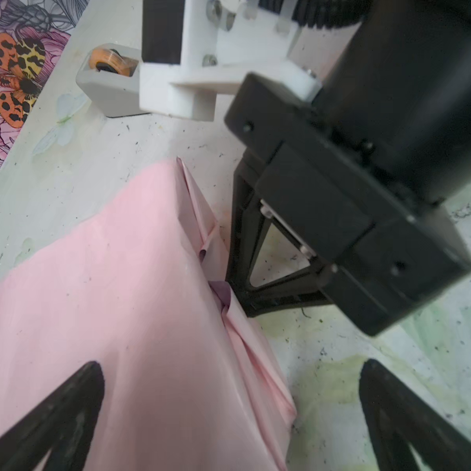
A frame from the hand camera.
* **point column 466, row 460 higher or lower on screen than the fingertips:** lower
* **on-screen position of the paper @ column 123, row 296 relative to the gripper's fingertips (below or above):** above
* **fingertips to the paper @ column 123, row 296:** 6.4 cm
